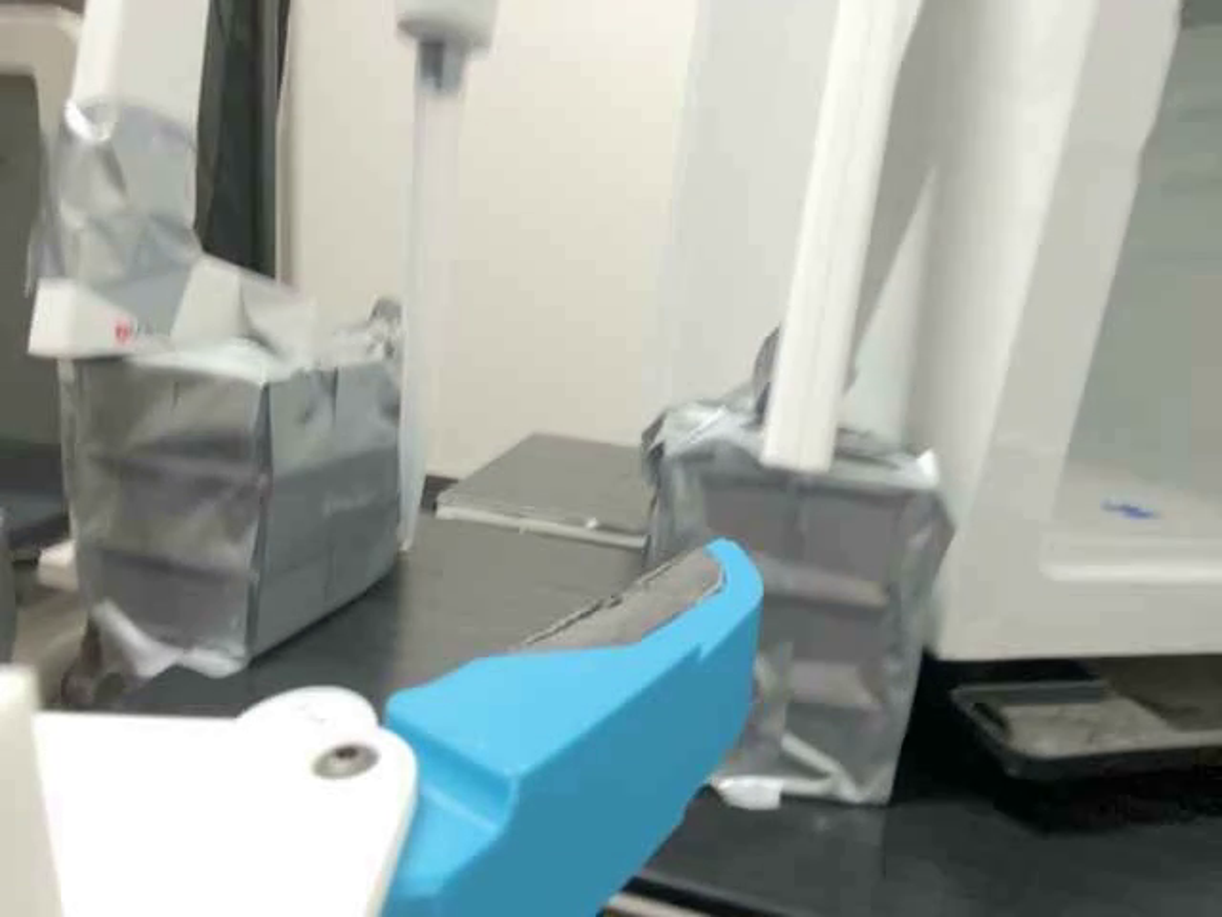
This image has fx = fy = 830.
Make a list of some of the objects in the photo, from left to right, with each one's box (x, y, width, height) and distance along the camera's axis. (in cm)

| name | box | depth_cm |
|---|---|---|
| gray duct-taped block | [63, 336, 336, 344] | 31.1 |
| white plastic post | [71, 0, 139, 136] | 30.5 |
| gray flat panel | [437, 434, 212, 112] | 61.7 |
| gray duct-taped block | [643, 390, 308, 412] | 26.0 |
| white microwave | [659, 0, 563, 661] | 28.2 |
| white plastic post | [762, 0, 158, 472] | 24.9 |
| black tray | [951, 678, 271, 101] | 29.7 |

